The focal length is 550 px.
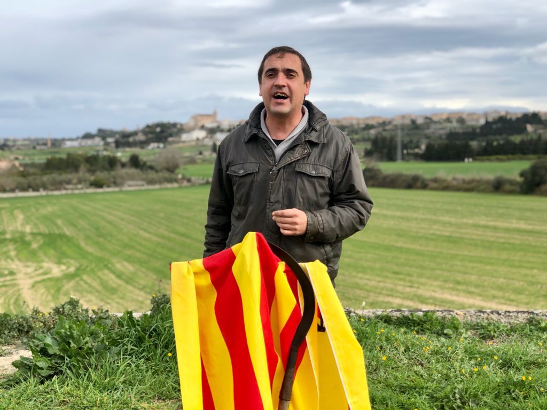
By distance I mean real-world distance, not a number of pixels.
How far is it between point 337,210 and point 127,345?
1.77m

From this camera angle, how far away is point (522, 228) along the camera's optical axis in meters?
29.2

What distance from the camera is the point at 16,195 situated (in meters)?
58.3

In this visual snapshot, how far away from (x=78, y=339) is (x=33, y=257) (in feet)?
84.0

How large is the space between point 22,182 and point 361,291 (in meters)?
54.6

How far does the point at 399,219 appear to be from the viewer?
115 feet

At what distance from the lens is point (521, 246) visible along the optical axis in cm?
2527

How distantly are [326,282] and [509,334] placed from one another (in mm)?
3020

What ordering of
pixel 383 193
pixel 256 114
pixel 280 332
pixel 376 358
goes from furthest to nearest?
pixel 383 193
pixel 376 358
pixel 256 114
pixel 280 332

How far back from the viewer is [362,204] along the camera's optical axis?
322 centimetres

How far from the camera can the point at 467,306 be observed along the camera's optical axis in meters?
14.8

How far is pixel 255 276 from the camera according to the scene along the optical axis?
2443mm

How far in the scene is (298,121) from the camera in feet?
10.4

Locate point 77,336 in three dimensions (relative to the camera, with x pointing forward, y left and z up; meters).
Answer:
(3.61, 1.28, -0.85)

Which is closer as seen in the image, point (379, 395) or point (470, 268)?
point (379, 395)

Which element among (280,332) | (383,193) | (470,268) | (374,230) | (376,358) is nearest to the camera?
(280,332)

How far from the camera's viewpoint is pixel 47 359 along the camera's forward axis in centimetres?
350

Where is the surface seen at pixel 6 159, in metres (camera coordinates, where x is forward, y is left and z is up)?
(79.12, 38.10, 6.52)

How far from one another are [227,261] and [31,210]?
46.9m

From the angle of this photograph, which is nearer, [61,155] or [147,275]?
[147,275]

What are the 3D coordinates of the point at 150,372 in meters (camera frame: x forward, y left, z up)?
(3.51, 0.78, -1.06)

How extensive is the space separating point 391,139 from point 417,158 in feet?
14.4

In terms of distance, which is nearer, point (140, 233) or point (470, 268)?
point (470, 268)
